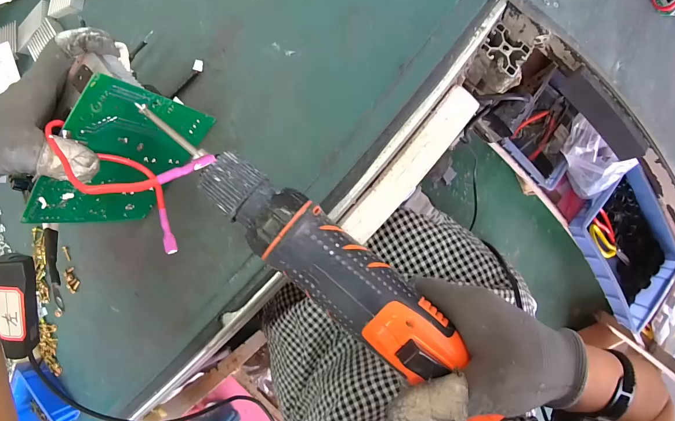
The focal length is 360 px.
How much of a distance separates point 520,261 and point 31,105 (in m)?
1.101

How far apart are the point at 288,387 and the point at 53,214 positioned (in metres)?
0.394

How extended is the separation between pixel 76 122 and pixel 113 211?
115 millimetres

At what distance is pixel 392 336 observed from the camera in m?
0.165

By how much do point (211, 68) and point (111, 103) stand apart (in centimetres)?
13.1

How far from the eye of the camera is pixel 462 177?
0.975m

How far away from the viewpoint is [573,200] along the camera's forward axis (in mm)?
606

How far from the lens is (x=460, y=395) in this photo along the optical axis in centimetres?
14.6

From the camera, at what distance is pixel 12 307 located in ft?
0.475

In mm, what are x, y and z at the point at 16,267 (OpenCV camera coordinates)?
(-189, 36, 147)

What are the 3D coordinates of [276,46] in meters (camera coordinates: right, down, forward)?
(-0.046, -0.140, 0.278)

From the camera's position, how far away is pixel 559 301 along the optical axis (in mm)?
887

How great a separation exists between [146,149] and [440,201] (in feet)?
2.837

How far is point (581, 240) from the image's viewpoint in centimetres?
56.0

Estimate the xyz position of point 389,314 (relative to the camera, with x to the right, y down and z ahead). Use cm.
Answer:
(2.7, 5.0, 16.9)

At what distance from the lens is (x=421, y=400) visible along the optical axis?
151 millimetres

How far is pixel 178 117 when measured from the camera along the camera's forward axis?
24.3cm

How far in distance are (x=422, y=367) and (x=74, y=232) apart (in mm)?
375
